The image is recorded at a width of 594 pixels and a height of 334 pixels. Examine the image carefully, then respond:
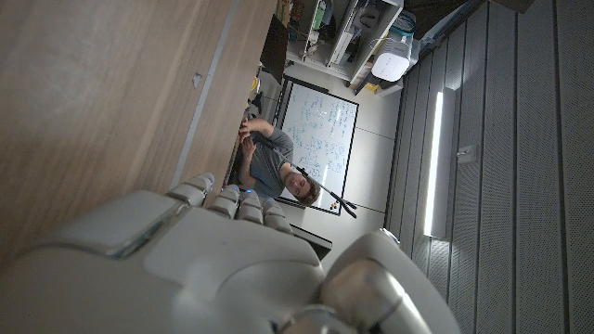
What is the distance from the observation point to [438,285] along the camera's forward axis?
1642 millimetres
